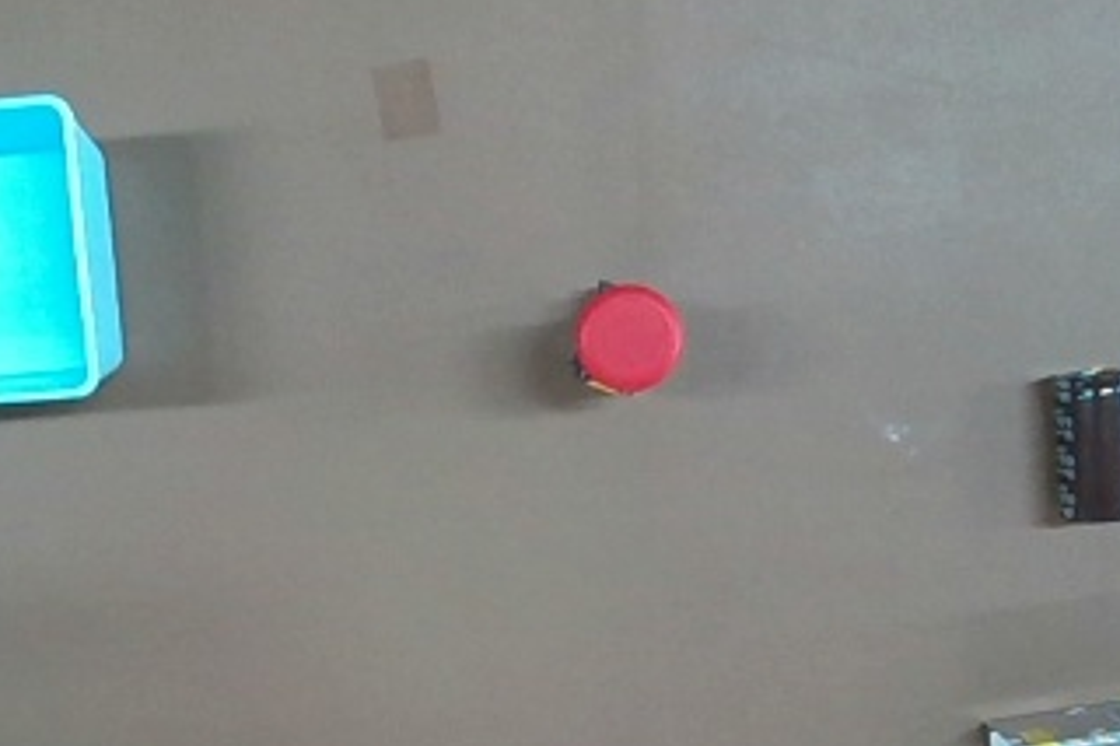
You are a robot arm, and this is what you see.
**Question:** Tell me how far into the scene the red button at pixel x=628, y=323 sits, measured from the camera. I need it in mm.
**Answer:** 495

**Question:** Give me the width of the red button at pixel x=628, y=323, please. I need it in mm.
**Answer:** 39

